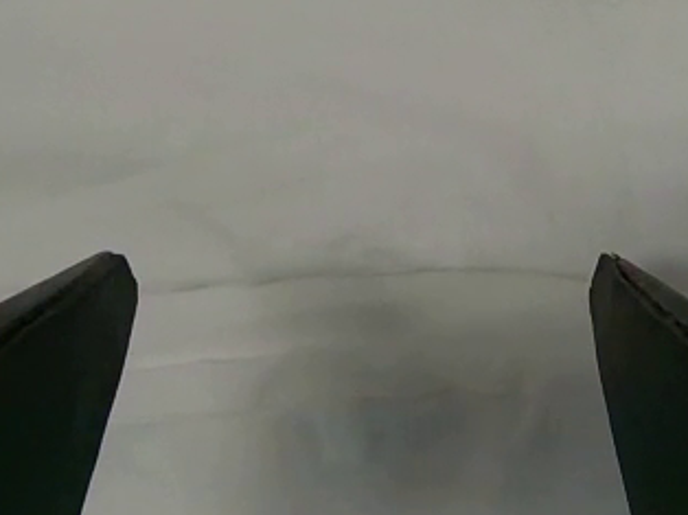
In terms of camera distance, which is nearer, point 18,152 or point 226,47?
point 226,47

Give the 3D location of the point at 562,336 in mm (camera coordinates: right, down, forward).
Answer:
(50, 18, 196)

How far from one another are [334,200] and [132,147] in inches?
2.23

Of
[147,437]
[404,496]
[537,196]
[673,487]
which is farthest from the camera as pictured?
[147,437]

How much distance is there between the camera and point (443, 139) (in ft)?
0.646

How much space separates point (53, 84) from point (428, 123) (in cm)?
10.3

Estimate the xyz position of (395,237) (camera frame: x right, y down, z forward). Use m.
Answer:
(0.012, -0.005, 0.205)

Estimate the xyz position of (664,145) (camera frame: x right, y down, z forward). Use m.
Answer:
(0.070, -0.024, 0.181)

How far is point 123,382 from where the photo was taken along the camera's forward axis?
23.8 cm

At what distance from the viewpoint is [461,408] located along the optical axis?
207mm

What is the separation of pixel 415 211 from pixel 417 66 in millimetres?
34

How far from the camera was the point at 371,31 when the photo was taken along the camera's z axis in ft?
0.651

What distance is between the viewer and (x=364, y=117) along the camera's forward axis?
0.202m

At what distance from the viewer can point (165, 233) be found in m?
0.226

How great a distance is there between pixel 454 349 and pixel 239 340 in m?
0.056

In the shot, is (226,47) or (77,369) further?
(226,47)

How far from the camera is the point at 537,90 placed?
0.616 ft

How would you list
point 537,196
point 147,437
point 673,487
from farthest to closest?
point 147,437 → point 537,196 → point 673,487

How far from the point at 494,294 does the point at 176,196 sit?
0.278ft

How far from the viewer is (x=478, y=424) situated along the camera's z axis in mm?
206

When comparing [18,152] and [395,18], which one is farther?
[18,152]

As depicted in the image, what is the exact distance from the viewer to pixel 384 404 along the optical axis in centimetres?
21.4
